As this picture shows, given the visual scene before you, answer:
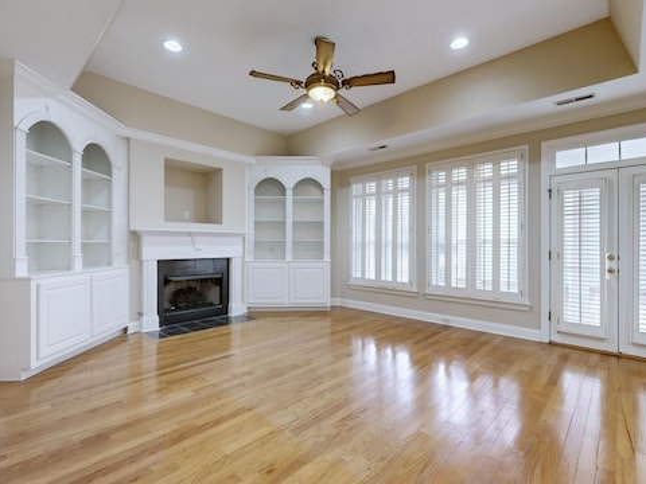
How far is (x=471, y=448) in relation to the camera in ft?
6.93

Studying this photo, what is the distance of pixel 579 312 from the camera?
13.6ft

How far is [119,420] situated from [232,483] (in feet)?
3.64

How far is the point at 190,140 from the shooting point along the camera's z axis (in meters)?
5.27

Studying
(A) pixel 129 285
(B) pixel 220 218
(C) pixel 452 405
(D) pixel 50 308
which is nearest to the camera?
(C) pixel 452 405

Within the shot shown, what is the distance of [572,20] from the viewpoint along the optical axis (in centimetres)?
331

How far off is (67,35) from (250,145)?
139 inches

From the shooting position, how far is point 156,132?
4.88m

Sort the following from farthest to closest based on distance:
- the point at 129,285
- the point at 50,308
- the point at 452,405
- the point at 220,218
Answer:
the point at 220,218 > the point at 129,285 > the point at 50,308 > the point at 452,405

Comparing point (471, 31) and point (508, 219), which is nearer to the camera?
point (471, 31)

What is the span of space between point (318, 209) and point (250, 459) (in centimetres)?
502

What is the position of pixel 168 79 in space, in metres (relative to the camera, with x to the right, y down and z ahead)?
(-1.98, -2.08, 4.50)

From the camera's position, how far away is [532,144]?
4475 mm

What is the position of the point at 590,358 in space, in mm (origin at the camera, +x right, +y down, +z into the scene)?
(2871, 1254, 3795)

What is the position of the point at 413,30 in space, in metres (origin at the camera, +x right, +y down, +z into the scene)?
(0.89, -2.08, 3.46)

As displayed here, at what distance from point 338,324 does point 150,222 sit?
9.95 ft

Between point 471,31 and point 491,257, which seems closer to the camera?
point 471,31

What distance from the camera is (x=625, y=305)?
12.6 feet

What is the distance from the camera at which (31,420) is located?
2392 millimetres

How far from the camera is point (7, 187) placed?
3.04m

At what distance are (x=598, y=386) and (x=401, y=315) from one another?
2.94 metres

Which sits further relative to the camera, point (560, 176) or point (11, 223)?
point (560, 176)

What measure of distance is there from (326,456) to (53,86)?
156 inches
